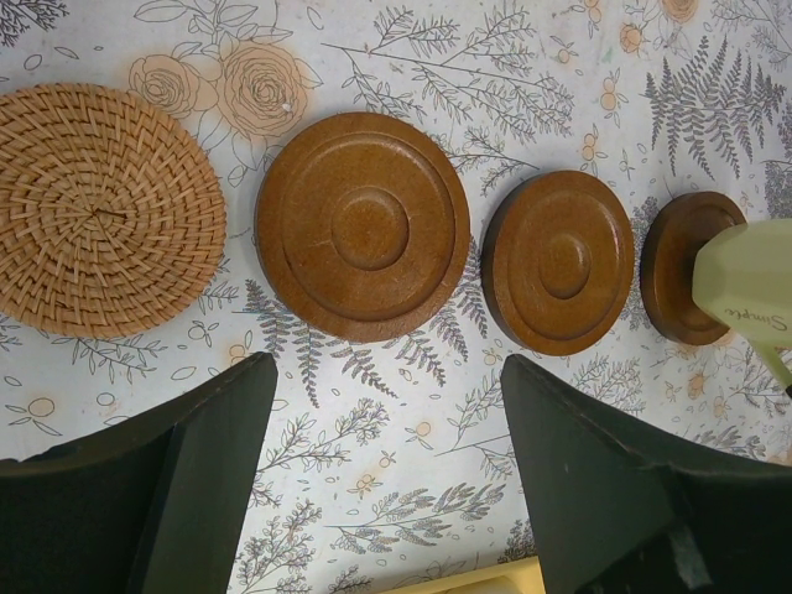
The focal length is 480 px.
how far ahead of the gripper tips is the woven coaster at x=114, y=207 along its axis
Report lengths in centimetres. 7.0 cm.
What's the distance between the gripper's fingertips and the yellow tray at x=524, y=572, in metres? 0.231 m.
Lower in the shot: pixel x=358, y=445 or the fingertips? Pixel x=358, y=445.
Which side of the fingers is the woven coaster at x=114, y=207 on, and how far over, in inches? Left by 4.3 in.
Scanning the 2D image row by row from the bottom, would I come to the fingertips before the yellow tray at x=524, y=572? No.
